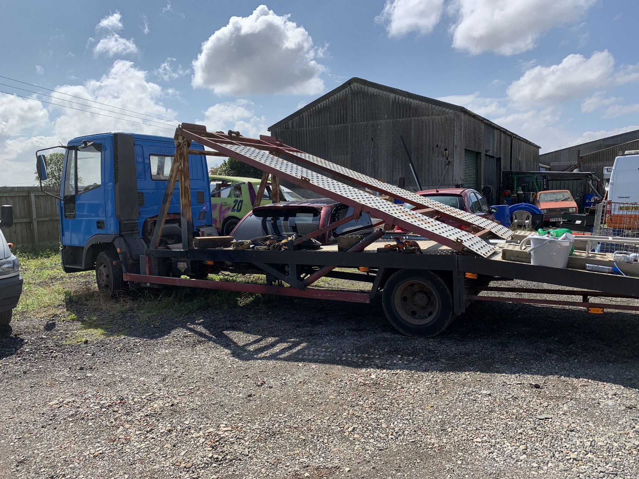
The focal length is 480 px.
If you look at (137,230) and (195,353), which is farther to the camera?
(137,230)

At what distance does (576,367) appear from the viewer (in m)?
4.28

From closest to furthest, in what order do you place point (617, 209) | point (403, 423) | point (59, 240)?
point (403, 423)
point (617, 209)
point (59, 240)

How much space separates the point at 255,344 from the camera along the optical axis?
17.6 feet

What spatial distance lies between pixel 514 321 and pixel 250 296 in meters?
3.93

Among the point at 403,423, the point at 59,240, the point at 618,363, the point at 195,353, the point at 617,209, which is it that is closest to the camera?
the point at 403,423

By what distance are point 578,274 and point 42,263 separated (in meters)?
12.1

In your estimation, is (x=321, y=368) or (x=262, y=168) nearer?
(x=321, y=368)

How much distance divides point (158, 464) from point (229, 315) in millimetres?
3594

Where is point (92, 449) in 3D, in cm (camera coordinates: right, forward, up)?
(-156, 329, -145)

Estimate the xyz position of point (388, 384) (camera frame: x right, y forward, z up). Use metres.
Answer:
(0.59, 4.10, -1.24)

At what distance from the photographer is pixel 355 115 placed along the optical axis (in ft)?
76.1

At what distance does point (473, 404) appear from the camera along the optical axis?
144 inches

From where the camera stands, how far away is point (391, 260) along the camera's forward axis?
5.14m

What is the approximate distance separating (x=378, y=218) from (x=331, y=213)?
177 cm

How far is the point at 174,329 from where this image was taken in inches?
241

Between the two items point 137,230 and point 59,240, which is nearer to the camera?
point 137,230

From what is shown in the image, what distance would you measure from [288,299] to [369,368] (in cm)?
310

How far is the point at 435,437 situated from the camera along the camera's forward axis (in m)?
3.23

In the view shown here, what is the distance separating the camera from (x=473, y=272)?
483 centimetres

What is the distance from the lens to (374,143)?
22.9m

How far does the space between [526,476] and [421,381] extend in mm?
1403

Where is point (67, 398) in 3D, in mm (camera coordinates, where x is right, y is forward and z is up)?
(-2197, 4172, -1384)
